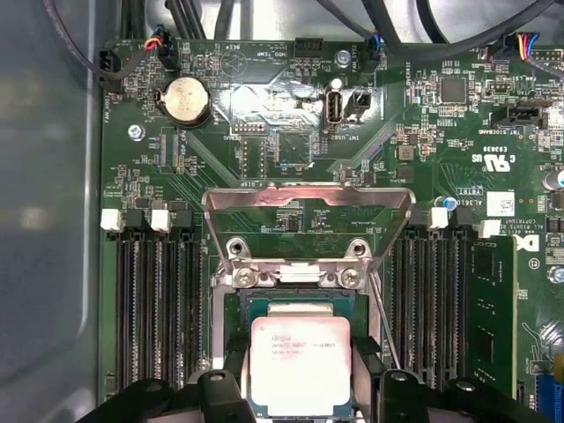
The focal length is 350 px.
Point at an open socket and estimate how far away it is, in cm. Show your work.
Pixel: (247, 278)
Edges: (218, 258), (394, 242)
Apparent span = √((394 − 218)² + (258 − 242)²) = 177 px
Physical span ≈ 8.1 cm
Distance from the camera = focal length × physical span ÷ apparent span = 350 × 8.1 ÷ 177 = 16.0 cm
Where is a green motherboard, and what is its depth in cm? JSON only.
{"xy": [265, 132], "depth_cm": 16.1}
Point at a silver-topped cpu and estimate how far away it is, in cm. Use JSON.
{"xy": [300, 365], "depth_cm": 14.4}
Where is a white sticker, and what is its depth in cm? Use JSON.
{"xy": [500, 205], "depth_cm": 16.1}
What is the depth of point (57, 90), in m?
0.132
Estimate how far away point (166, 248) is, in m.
0.156
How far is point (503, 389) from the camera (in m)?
0.132
